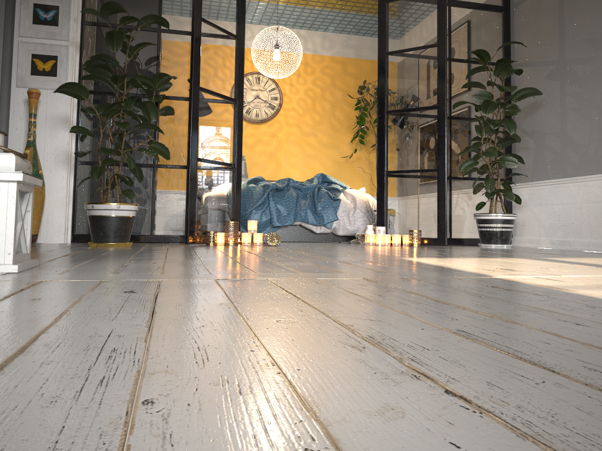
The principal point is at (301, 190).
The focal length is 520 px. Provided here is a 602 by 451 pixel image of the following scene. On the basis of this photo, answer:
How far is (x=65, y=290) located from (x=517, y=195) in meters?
4.18

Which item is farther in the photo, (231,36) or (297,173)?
(297,173)

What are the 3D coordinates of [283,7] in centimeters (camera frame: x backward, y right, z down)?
(-672, -23, -236)

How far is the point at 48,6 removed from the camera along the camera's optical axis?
403cm

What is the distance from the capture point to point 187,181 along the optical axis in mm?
3916

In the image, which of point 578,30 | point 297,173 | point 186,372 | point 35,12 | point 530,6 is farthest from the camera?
point 297,173

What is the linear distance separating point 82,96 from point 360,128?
14.5 ft

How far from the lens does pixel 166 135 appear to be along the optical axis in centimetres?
434

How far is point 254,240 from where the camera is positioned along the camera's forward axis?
4082mm

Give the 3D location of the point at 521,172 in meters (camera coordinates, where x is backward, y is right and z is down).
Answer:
(-4.96, 2.10, -0.17)

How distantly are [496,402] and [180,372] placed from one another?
332mm

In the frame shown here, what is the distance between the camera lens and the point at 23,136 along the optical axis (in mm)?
3939

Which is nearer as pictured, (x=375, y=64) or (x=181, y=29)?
(x=181, y=29)

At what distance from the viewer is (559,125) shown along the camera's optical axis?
4.48 metres

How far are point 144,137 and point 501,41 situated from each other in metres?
3.56

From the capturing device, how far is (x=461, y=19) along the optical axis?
5.08m

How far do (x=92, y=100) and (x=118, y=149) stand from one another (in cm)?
84

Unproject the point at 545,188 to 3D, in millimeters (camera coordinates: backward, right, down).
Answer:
(-4632, 2175, -16)

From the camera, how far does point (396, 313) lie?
1012mm

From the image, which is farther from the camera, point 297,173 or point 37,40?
point 297,173

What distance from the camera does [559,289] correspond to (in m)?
1.47

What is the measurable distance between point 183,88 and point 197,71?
440mm

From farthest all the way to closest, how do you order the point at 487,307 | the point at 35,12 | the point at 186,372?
the point at 35,12 → the point at 487,307 → the point at 186,372
